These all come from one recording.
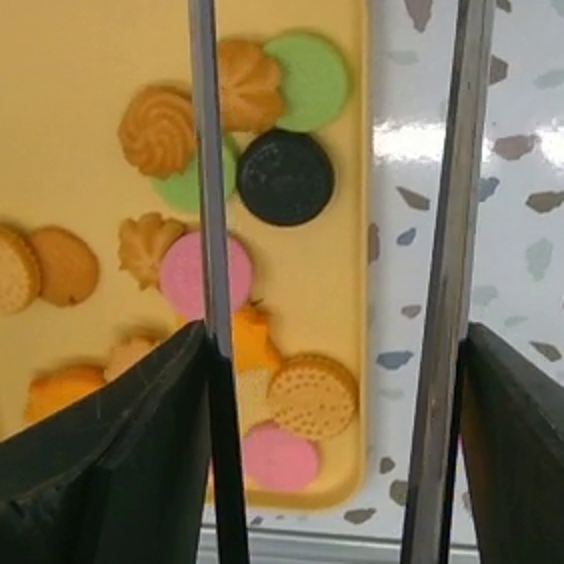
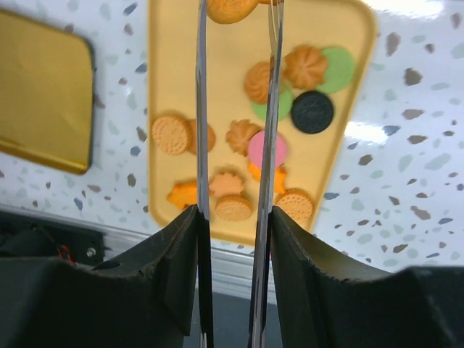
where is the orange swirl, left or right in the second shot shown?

right

